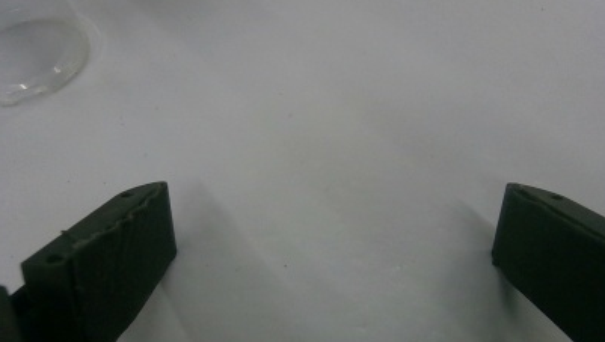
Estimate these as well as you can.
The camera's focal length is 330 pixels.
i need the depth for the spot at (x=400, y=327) It's about 9.0 cm away.
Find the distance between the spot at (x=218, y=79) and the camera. Looks like 12.8 cm.
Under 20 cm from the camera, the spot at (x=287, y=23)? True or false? True.
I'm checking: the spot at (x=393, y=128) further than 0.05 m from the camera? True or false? True.
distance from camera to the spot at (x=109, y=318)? Its depth is about 6.2 cm.
